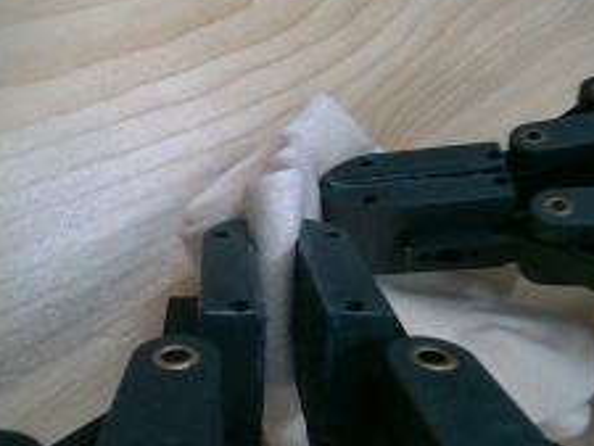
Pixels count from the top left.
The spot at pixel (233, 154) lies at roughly 162 mm from the camera.
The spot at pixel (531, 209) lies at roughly 118 mm from the camera.
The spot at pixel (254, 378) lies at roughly 76 mm from the camera.
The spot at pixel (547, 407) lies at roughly 147 mm from the camera.
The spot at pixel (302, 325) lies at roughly 88 mm from the camera.
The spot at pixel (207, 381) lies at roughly 64 mm from the camera.
